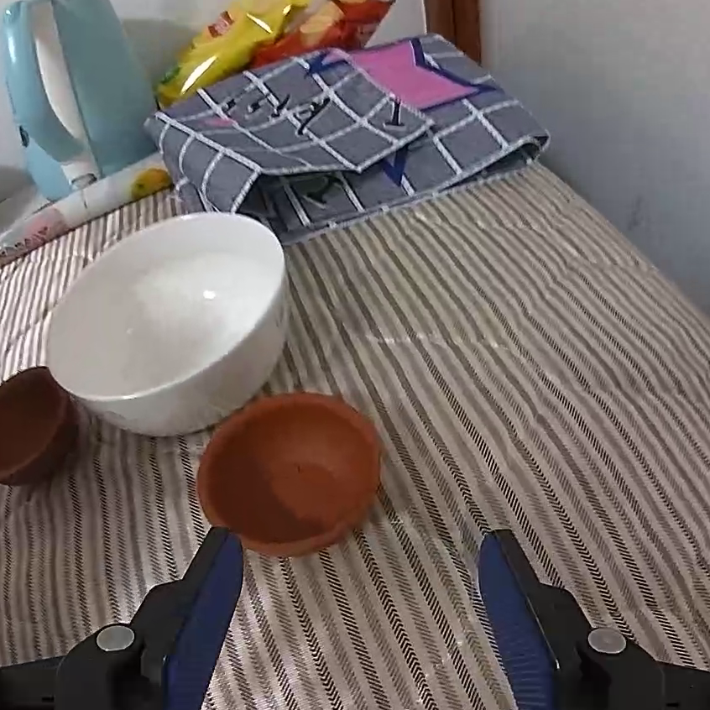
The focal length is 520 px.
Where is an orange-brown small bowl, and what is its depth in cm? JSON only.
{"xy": [290, 470], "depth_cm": 21.6}
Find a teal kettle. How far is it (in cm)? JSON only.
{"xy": [70, 88], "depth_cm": 32.4}
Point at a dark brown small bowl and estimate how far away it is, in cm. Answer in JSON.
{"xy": [22, 428], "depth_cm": 24.0}
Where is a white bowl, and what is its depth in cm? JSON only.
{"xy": [171, 319], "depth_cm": 26.1}
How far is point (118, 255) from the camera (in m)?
0.248
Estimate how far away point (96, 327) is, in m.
0.238
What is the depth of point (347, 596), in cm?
18.9
